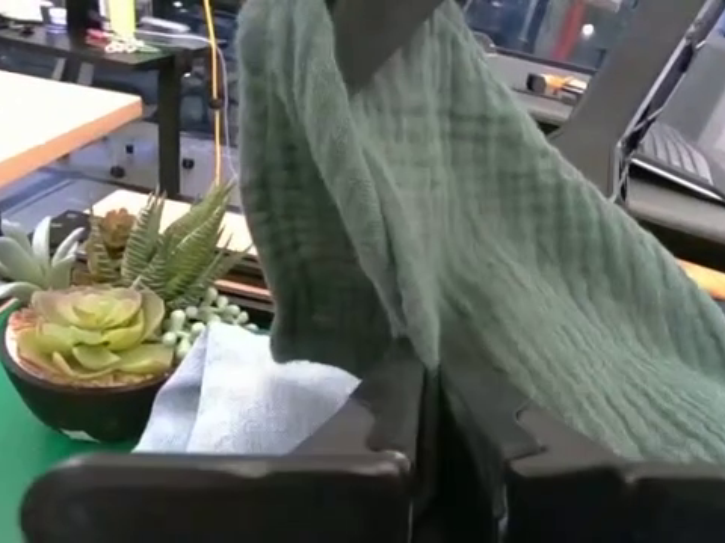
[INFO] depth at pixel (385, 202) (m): 0.106
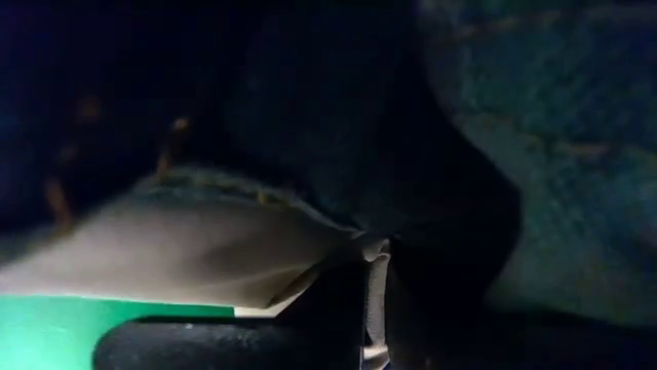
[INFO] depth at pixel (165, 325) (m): 0.035
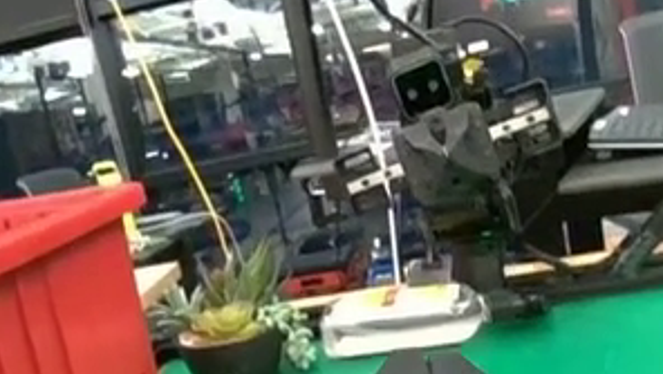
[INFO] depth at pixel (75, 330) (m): 0.459
